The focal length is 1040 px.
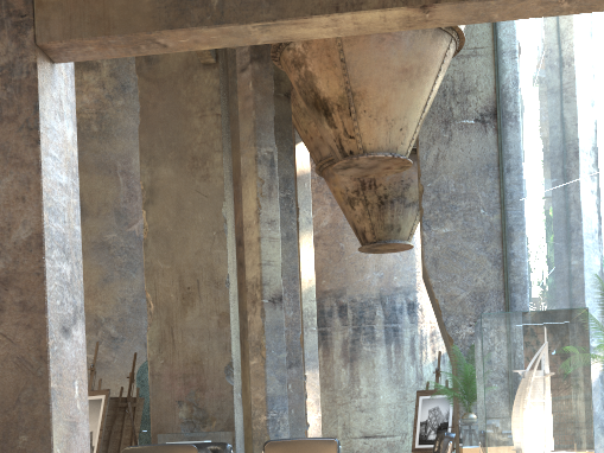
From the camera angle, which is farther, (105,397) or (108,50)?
(105,397)

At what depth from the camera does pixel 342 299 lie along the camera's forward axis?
64.3 ft

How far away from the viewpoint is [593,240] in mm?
26299

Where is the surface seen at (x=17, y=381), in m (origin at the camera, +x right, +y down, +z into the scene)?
(-1.72, 0.92, 6.20)

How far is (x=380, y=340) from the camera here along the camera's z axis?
63.8ft

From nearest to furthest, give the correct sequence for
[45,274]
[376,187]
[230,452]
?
1. [45,274]
2. [230,452]
3. [376,187]

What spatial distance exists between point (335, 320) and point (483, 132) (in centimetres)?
749

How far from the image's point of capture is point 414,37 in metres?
10.6

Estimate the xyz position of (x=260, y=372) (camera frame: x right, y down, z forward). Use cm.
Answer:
(-49, 170, 1217)

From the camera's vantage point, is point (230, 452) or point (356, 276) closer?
point (230, 452)

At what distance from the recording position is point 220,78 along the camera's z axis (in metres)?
13.8

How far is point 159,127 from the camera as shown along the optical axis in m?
13.8

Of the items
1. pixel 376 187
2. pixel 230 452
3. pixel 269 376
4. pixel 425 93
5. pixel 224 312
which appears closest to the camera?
pixel 230 452

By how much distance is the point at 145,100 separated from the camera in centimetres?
1388

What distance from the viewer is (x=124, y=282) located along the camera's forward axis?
2048 cm

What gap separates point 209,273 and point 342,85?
143 inches

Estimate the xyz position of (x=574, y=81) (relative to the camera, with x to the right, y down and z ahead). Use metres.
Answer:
(7.01, -3.63, 28.25)

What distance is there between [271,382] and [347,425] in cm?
735

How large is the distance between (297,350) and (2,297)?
8099 millimetres

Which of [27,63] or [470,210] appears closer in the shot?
[27,63]

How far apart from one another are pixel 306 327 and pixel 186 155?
173 inches

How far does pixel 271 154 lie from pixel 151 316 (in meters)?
2.57

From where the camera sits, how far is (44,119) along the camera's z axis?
21.6 ft
